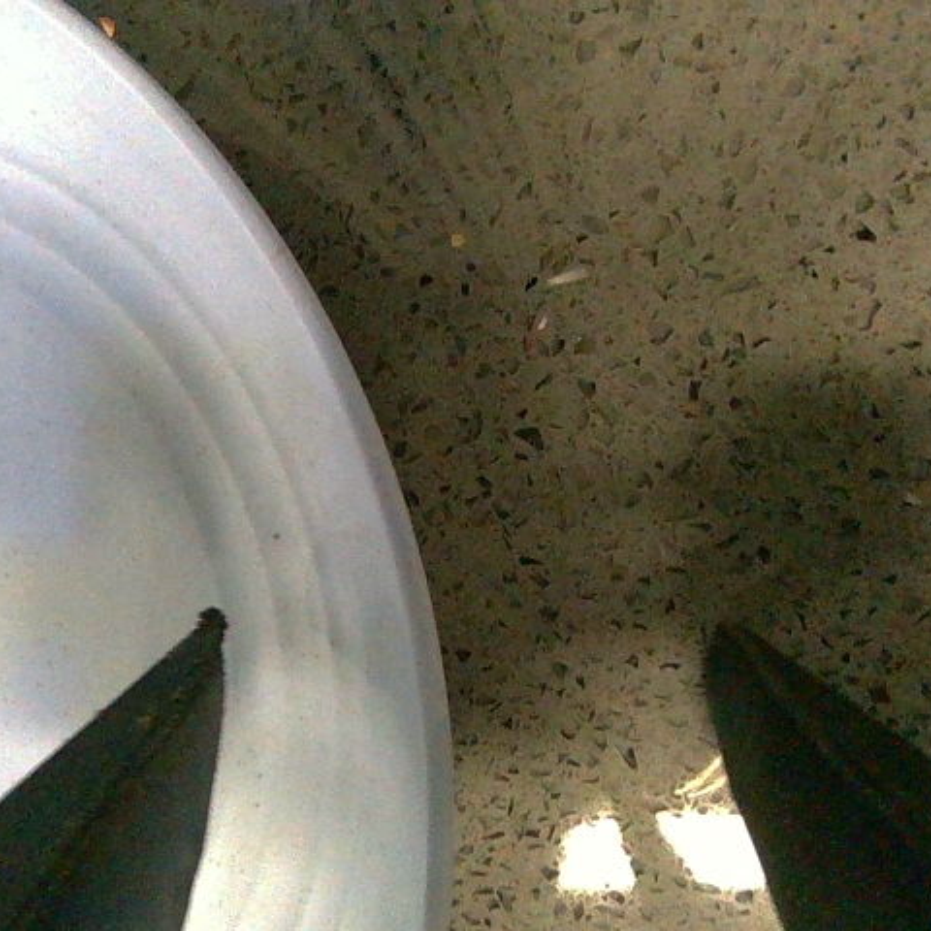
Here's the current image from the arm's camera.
jaw alignment to the pale plate at (8, 487)	Left: 2.6 inches, up: 0.4 inches.
camera range to the pale plate at (8, 487)	4.6 inches.
